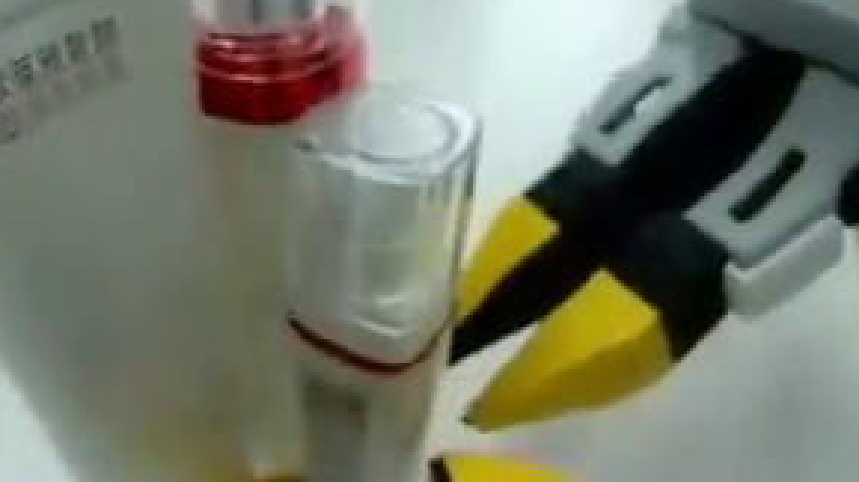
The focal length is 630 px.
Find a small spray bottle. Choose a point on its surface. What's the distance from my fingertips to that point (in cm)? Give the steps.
Where the fingertips would meet: pixel (349, 415), depth ≈ 12.4 cm
Small spray bottle: pixel (384, 159), depth ≈ 9.6 cm
Ahead = object depth − fingertip depth = 9.6 − 12.4 = -2.8 cm
Right of the fingertips ≈ 0.6 cm
Down from the fingertips ≈ -5.2 cm
Straight-line distance = √(ahead² + right² + down²) = √((-2.8)² + 0.6² + (-5.2)²) = 5.9 cm
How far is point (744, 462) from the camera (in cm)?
17.3
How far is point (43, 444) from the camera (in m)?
0.17
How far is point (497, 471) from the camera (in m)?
0.09
